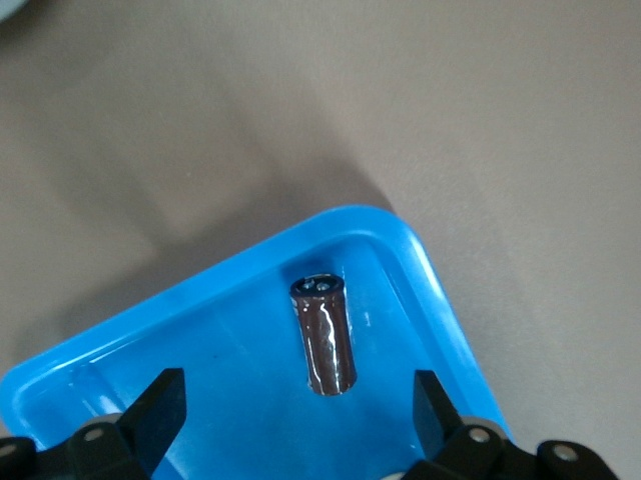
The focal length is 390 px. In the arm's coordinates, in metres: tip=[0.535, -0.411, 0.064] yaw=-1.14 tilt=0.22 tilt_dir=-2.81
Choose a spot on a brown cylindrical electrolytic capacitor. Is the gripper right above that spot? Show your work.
Brown cylindrical electrolytic capacitor: pixel (316, 295)
Where the gripper would land: (305, 338)
Gap right in the picture ≈ 0.006 m
Gap up in the picture ≈ 0.025 m
Picture right, in the arm's axes = (cos(yaw), sin(yaw)) = (cos(-1.14), sin(-1.14)) = (0.418, -0.909)
Picture up, in the arm's axes = (-sin(yaw), cos(yaw)) = (0.909, 0.418)
Move = gap right × picture right + gap up × picture up = 0.006 × (0.418, -0.909) + 0.025 × (0.909, 0.418) = (0.025, 0.005) m
Target = tip + move = (0.535, -0.411) + (0.025, 0.005) = (0.560, -0.406) m
Length of the move = √(0.025² + 0.005²) = 0.025 m
Lined up (within 0.02 m)? 0.025 ≥ 0.02, so no
